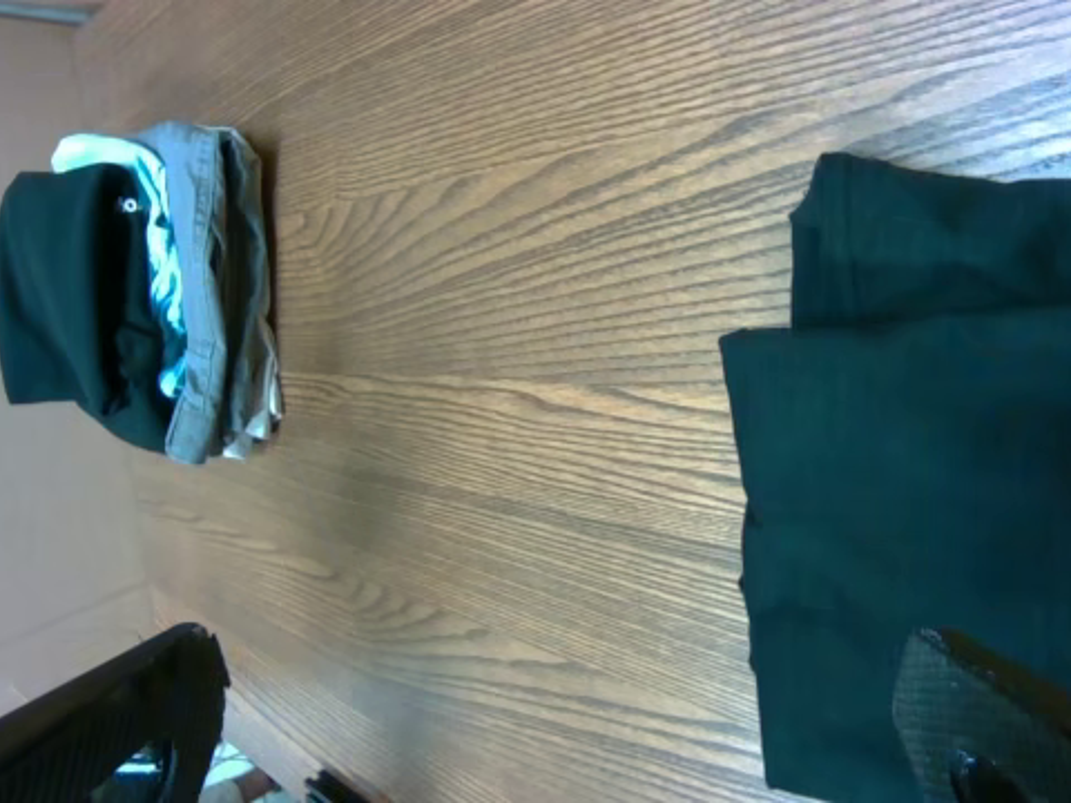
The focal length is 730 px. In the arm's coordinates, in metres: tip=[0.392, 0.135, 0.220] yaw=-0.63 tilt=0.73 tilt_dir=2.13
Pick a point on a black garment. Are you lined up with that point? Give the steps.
Black garment: at (1005, 411)
Where the gripper would land if lowered vertically: (916, 437)
Offset right in the image ≈ 0.023 m
Offset up in the image ≈ 0.011 m
Image right, in the arm's axes = (cos(yaw), sin(yaw)) = (cos(-0.63), sin(-0.63)) = (0.808, -0.589)
Image up, in the arm's axes = (-sin(yaw), cos(yaw)) = (0.589, 0.808)
Move = offset right · image right + offset up · image up = 0.023 · (0.808, -0.589) + 0.011 · (0.589, 0.808) = (0.025, -0.005) m
Target = tip + move = (0.392, 0.135) + (0.025, -0.005) = (0.417, 0.130) m
Length of the move = √(0.025² + (-0.005)²) = 0.025 m
Lined up (within 0.02 m)? 0.025 ≥ 0.02, so no
